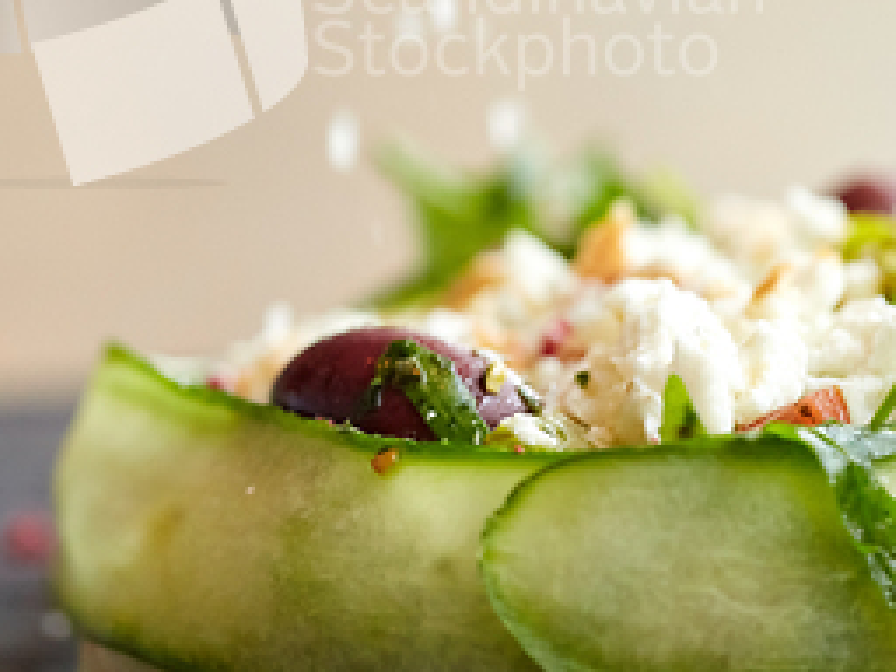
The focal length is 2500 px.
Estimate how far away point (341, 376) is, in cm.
23.4
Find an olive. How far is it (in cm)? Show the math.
Location: (393, 414)
Opposite edges: (278, 379), (533, 400)
Apparent size = sqrt((533 - 278)^2 + (400 - 379)^2) = 256 px
Physical size: about 2.4 cm
Depth = focal length * physical size / apparent size = 2500 * 2.4 / 256 = 23.4 cm
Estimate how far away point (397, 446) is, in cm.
22.7
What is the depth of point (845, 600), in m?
0.215
